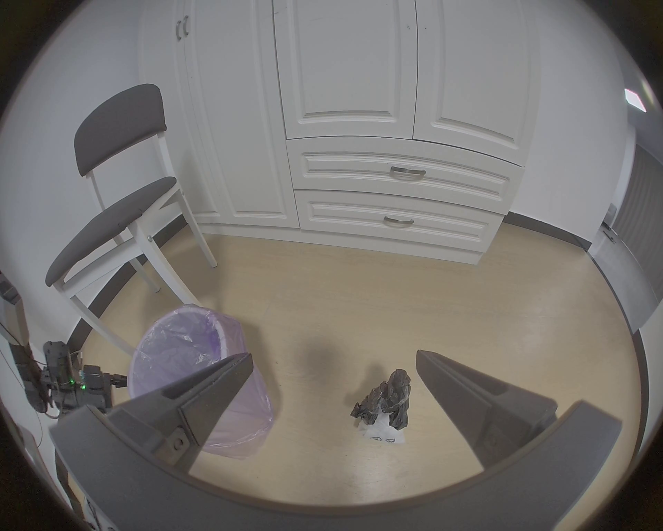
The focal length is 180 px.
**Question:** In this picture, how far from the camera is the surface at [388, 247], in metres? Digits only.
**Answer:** 0.736

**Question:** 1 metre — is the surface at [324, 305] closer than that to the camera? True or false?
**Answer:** True

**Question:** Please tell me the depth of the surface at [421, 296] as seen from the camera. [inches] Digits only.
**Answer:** 22.8

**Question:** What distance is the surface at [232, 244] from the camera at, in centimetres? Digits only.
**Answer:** 86.5

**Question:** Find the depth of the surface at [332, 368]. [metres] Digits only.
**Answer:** 0.431

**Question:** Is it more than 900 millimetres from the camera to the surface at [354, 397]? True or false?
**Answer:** False

